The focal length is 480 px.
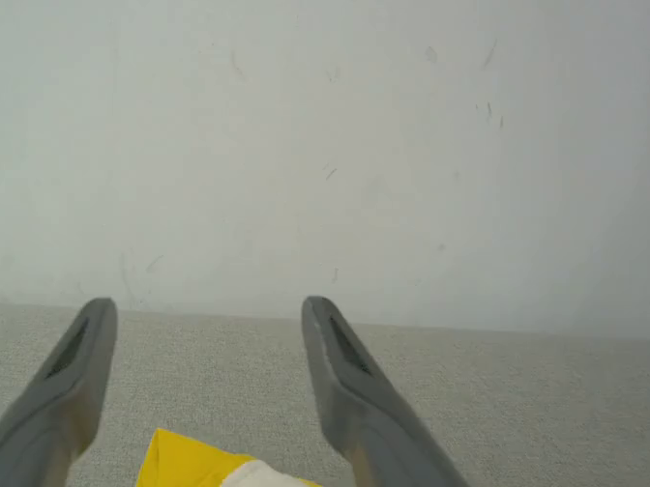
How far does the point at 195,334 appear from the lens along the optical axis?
1.374ft

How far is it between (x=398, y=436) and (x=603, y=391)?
0.436 metres

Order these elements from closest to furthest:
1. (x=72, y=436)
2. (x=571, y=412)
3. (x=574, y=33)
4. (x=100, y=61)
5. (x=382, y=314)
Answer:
(x=72, y=436)
(x=571, y=412)
(x=100, y=61)
(x=574, y=33)
(x=382, y=314)

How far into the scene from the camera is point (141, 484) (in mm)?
246

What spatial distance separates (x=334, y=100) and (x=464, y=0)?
16.2 cm

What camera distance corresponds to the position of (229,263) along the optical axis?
23.12 inches

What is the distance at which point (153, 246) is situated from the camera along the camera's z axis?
559 mm

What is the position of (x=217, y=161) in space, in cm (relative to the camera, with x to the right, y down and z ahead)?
(-12.2, -9.3, 53.4)

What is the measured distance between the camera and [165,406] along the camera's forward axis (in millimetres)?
311

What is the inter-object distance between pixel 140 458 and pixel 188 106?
36.7 cm

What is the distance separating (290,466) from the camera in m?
0.282

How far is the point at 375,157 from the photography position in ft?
1.869

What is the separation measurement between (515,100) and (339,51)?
0.207 m

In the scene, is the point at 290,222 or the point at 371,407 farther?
the point at 290,222

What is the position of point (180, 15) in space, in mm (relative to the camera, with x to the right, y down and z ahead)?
(-145, -232, 466)

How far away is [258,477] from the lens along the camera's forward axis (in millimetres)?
240

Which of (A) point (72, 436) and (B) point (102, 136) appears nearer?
(A) point (72, 436)

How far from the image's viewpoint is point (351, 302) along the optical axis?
0.642 meters

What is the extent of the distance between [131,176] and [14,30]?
191 millimetres

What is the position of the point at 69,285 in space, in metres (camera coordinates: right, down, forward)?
(-0.320, 0.054, 0.557)

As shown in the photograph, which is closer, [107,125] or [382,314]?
[107,125]

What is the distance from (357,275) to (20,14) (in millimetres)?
482

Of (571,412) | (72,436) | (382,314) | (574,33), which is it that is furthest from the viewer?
(382,314)
